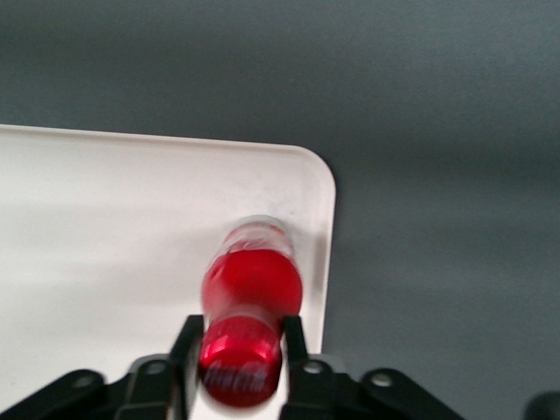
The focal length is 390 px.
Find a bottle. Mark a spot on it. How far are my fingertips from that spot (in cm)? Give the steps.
Where the fingertips would meet: pixel (237, 337), depth ≈ 15.5 cm
Bottle: pixel (252, 286), depth ≈ 15.7 cm
Forward = object depth − fingertip depth = 15.7 − 15.5 = 0.2 cm
Right of the fingertips ≈ 0.6 cm
Down from the fingertips ≈ -2.0 cm
Distance = √(forward² + right² + down²) = √(0.2² + 0.6² + (-2.0)²) = 2.1 cm
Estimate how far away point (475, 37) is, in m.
0.295
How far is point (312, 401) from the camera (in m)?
0.093
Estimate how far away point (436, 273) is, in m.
0.309
